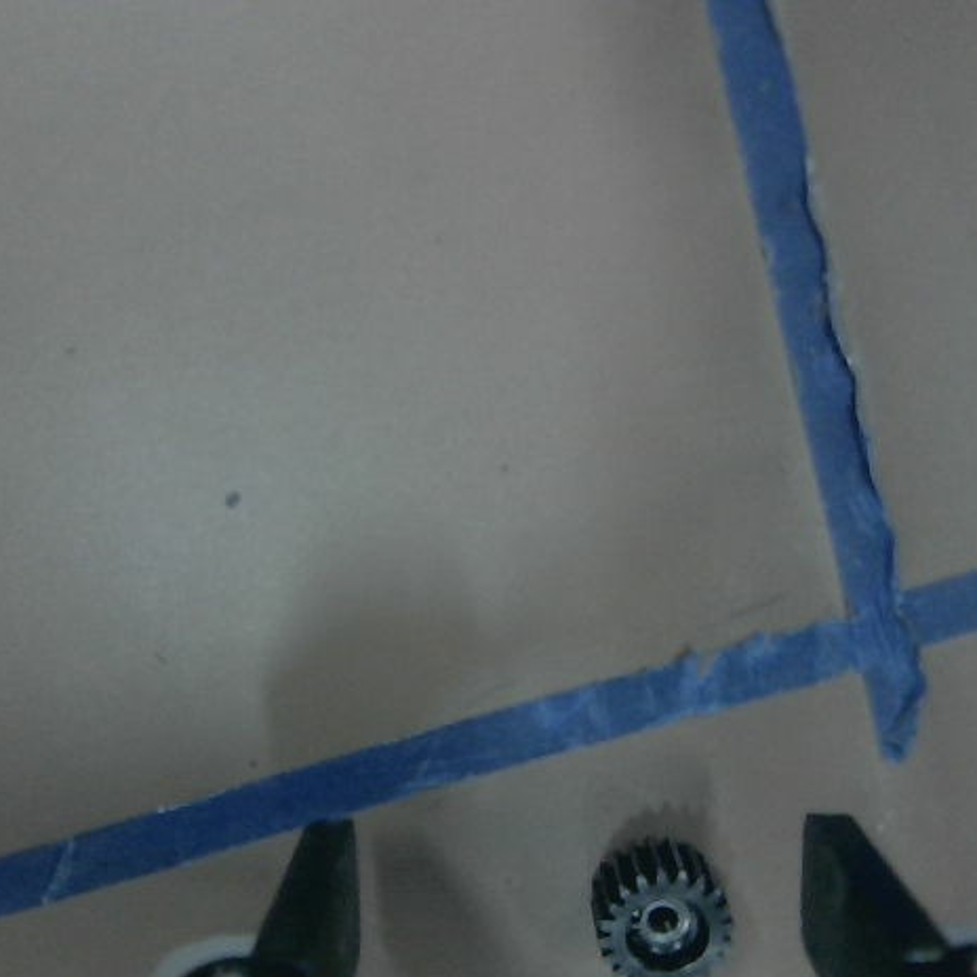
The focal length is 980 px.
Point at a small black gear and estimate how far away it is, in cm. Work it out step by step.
Location: (660, 906)
Edges: (598, 934), (723, 892)
Size in pixels = √((723 - 598)² + (934 - 892)²) = 132 px
Physical size ≈ 2.1 cm
Depth = focal length · physical size / size in pixels = 980 · 2.1 / 132 = 15.6 cm
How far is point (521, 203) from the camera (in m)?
0.146
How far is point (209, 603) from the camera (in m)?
0.155
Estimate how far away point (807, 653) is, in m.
0.159
